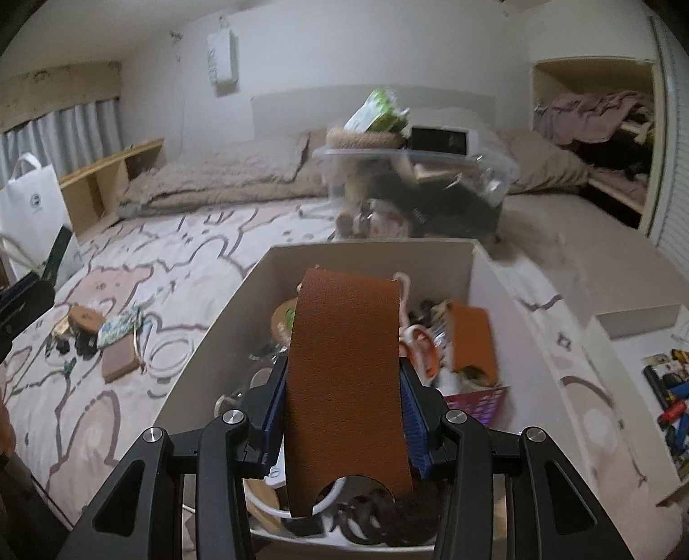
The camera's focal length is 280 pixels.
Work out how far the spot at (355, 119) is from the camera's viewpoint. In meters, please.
approximately 0.500 m
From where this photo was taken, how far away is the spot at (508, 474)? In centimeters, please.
approximately 5.8 cm
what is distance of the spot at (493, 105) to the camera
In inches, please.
approximately 40.1 in
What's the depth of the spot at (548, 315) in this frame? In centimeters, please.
approximately 33.8 cm
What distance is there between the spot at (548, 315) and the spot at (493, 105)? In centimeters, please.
approximately 120.6 cm
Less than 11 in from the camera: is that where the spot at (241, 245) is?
nope
